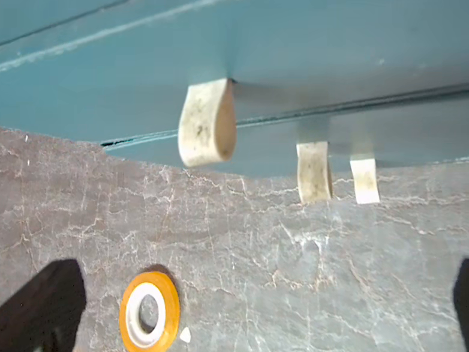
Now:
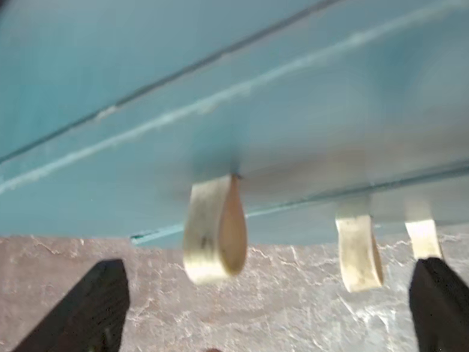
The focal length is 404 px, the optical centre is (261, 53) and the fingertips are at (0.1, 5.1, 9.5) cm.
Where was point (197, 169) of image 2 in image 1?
[199, 69]
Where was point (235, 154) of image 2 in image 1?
[233, 59]
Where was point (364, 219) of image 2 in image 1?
[322, 144]
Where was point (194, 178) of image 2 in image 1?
[192, 79]
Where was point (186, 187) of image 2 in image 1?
[183, 87]
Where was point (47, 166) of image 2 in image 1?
[74, 41]
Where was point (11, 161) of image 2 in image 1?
[28, 38]
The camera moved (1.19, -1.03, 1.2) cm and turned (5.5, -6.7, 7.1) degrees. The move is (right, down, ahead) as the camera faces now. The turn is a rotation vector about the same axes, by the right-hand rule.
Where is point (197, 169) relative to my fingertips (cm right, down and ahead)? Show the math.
In image 1: (199, 69)
Lens distortion: small, but non-square pixels can throw off triangulation
Depth ~ 8.8 cm
Right of the camera ~ -1.4 cm
Down from the camera ~ 2.3 cm
From the fingertips = (right, down, depth) - fingertips = (-1.4, 2.3, 8.8) - (0.1, 5.1, 9.5) = (-1.5, -2.8, -0.7) cm
Between the fingers? no
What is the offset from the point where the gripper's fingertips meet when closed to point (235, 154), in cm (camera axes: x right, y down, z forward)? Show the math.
In image 1: (233, 59)
Lens distortion: small, but non-square pixels can throw off triangulation
Depth ~ 8.1 cm
Right of the camera = (x - centre x) * depth / focal length = (235 - 261) * 8.1 / 404 = -0.5 cm
Down from the camera = (y - centre y) * depth / focal length = (154 - 53) * 8.1 / 404 = 2.0 cm
From the fingertips = (right, down, depth) - fingertips = (-0.5, 2.0, 8.1) - (0.1, 5.1, 9.5) = (-0.6, -3.1, -1.4) cm
Between the fingers? no
